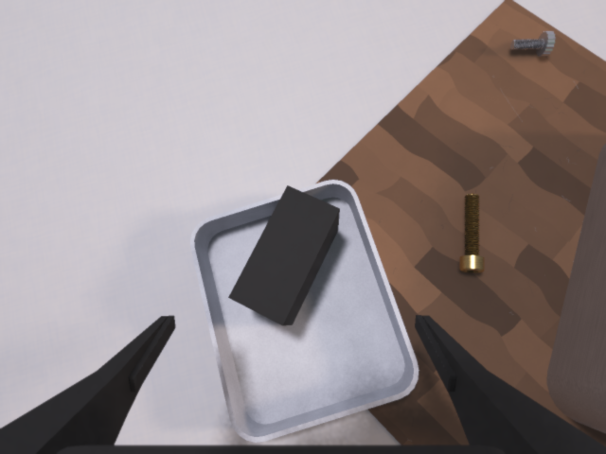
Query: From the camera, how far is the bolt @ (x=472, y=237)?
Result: 21.0 centimeters
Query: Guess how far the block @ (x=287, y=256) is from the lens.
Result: 17.6 centimeters
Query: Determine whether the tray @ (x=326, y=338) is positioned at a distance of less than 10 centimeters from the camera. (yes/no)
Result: no
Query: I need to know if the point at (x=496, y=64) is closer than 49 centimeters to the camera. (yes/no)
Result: yes
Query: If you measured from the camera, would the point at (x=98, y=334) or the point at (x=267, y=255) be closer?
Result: the point at (x=267, y=255)
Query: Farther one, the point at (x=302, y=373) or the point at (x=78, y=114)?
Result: the point at (x=78, y=114)
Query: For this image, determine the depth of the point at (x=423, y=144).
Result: 23.6 centimeters
